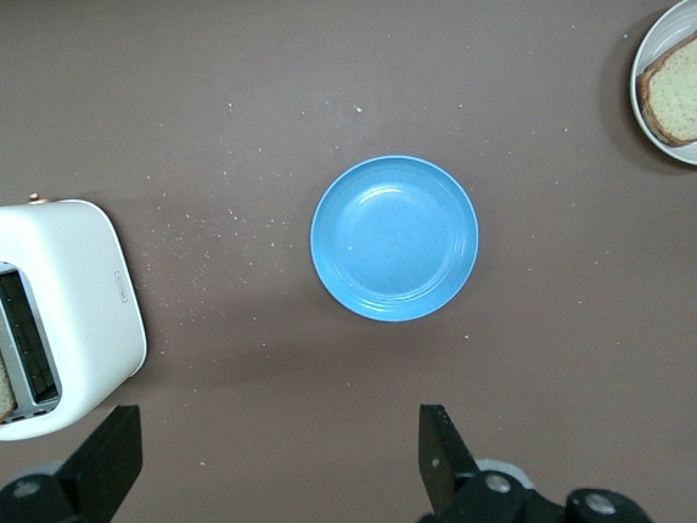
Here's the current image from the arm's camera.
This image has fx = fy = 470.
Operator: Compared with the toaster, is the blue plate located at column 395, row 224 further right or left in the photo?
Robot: right
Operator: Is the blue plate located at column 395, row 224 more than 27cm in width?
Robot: no
